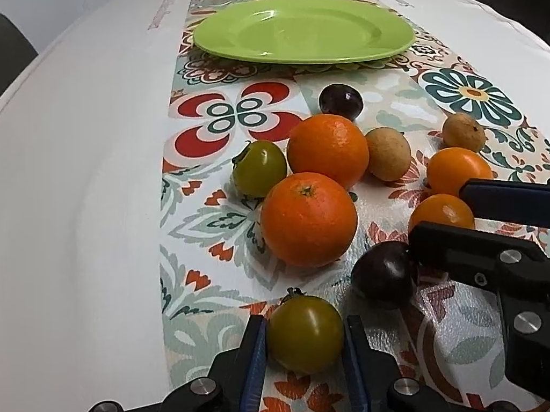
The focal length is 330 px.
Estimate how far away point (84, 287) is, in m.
0.14
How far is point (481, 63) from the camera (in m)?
0.28
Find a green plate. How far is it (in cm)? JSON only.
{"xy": [297, 28], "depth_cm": 29.7}
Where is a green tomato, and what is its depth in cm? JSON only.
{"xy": [261, 166], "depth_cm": 14.9}
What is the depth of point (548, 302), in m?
0.07
